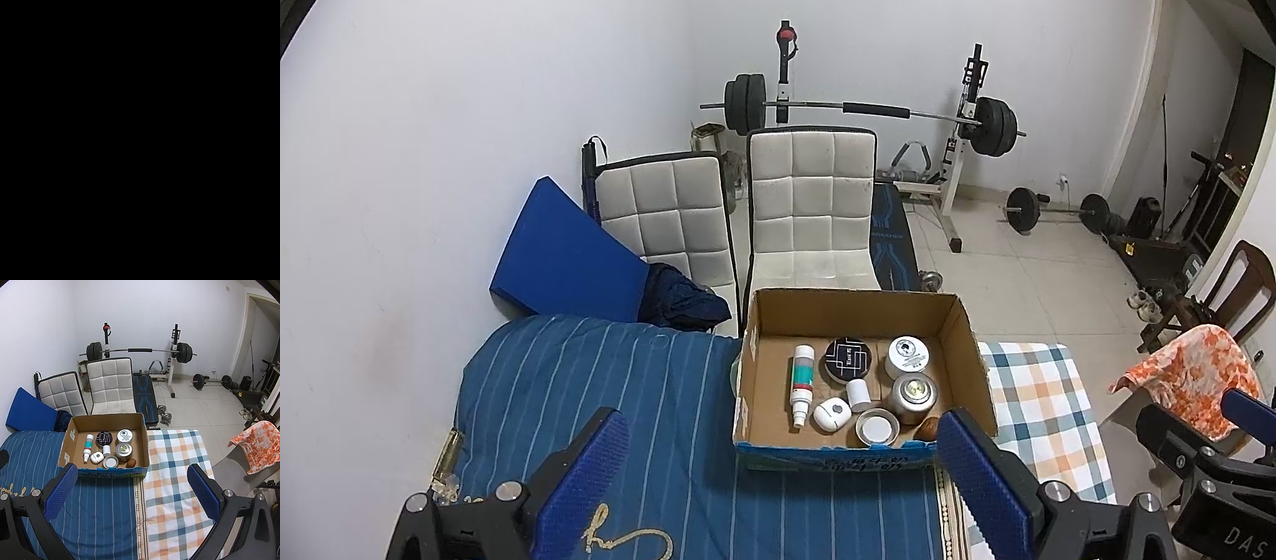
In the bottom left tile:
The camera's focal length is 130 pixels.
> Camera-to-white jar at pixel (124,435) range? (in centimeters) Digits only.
58.0
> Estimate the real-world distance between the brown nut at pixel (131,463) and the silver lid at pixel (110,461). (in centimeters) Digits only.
8.8
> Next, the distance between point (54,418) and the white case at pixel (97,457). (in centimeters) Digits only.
71.0
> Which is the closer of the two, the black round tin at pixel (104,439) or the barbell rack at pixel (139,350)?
black round tin
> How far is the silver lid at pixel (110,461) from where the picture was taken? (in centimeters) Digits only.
51.7
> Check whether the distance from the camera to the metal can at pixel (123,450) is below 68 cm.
yes
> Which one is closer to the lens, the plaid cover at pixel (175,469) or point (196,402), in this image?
plaid cover at pixel (175,469)
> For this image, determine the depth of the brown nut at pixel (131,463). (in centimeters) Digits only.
50.9
